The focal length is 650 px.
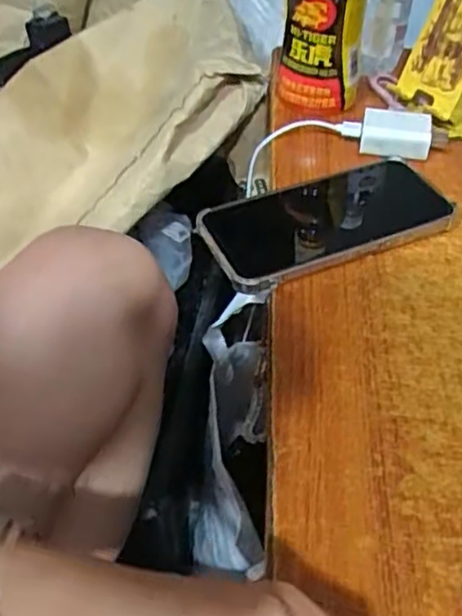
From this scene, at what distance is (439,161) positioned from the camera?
51.0 cm

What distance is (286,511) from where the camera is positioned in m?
0.302

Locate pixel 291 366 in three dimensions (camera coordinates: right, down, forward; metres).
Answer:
(0.035, 0.034, 0.367)

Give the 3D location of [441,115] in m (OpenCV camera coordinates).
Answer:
(0.170, -0.155, 0.525)

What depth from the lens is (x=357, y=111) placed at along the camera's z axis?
58.3 centimetres

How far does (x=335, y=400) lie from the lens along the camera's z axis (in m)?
0.349

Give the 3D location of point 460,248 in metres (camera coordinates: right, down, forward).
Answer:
(0.157, -0.040, 0.437)

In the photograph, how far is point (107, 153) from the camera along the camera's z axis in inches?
31.04

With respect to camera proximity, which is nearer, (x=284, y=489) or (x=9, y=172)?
(x=284, y=489)

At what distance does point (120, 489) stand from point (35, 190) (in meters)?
0.489

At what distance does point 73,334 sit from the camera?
35.5 cm

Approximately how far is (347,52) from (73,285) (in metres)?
0.313

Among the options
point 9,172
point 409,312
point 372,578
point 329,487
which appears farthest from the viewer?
point 9,172

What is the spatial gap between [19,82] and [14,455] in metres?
0.570

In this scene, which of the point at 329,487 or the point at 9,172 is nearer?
the point at 329,487

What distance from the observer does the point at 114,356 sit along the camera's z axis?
36.4cm

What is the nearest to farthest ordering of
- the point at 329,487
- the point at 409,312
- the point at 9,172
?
1. the point at 329,487
2. the point at 409,312
3. the point at 9,172

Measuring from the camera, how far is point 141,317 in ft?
1.201

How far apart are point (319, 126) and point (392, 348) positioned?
0.766ft

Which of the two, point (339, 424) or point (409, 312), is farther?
point (409, 312)

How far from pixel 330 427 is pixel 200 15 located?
0.595 meters

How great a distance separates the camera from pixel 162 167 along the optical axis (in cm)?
66.8

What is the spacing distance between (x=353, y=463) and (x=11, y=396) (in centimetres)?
18.3
